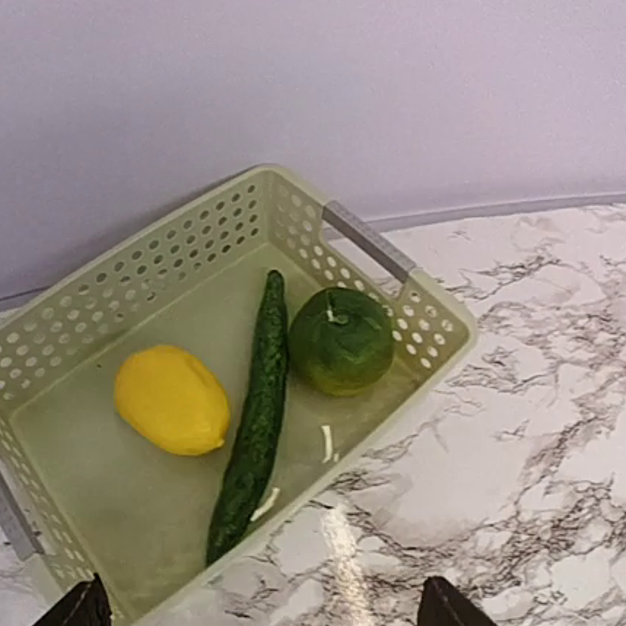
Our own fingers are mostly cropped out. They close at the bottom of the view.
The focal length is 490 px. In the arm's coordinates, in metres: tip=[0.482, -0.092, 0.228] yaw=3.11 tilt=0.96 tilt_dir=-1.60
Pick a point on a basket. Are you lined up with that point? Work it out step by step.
Basket: at (148, 272)
Going straight down, the gripper lands at: (267, 611)
Offset right in the picture ≈ -0.084 m
Offset up in the picture ≈ 0.231 m
Picture right, in the arm's axes = (cos(yaw), sin(yaw)) = (cos(3.11), sin(3.11)) = (-1.000, 0.032)
Picture up, in the arm's axes = (-sin(yaw), cos(yaw)) = (-0.032, -1.000)
Move = offset right × picture right + offset up × picture up = -0.084 × (-1.000, 0.032) + 0.231 × (-0.032, -1.000) = (0.077, -0.234) m
Target = tip + move = (0.482, -0.092) + (0.077, -0.234) = (0.559, -0.326) m
Distance to move = √(0.077² + (-0.234)²) = 0.246 m
Lined up (within 0.02 m)? 0.246 ≥ 0.02, so no
